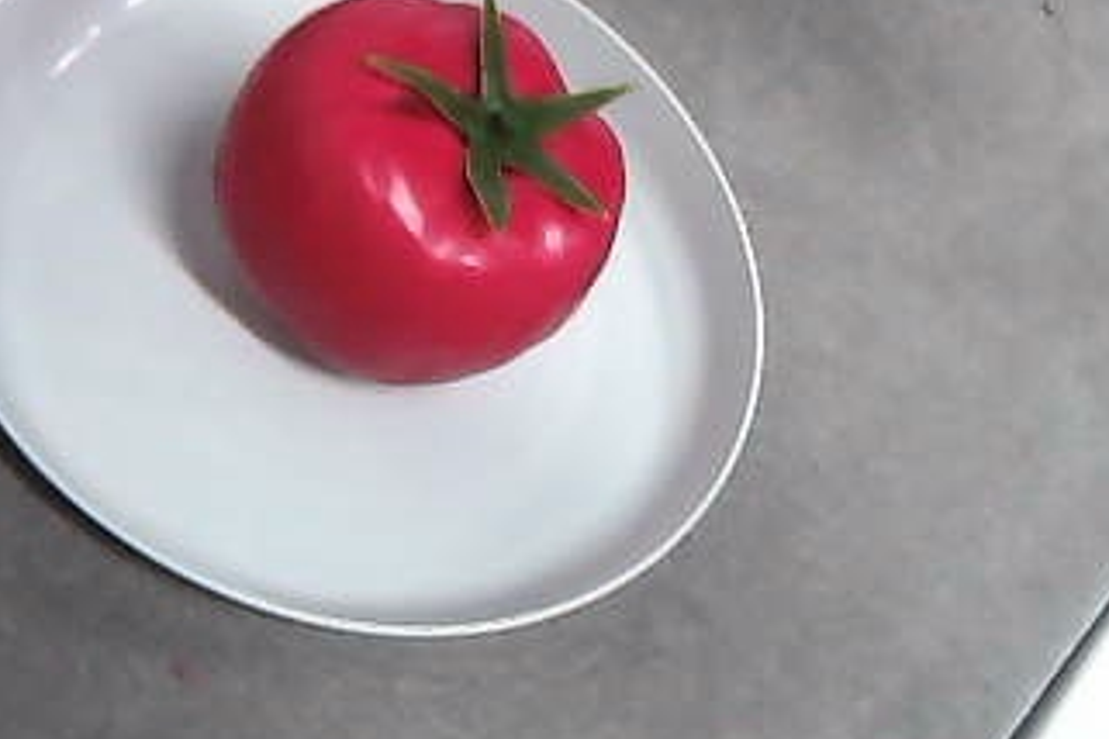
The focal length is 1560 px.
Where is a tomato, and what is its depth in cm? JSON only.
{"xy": [419, 198], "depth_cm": 31.0}
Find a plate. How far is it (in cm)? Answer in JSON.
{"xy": [488, 502], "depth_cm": 35.4}
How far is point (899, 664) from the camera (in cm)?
38.8
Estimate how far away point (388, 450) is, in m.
0.348
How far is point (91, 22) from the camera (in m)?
0.350
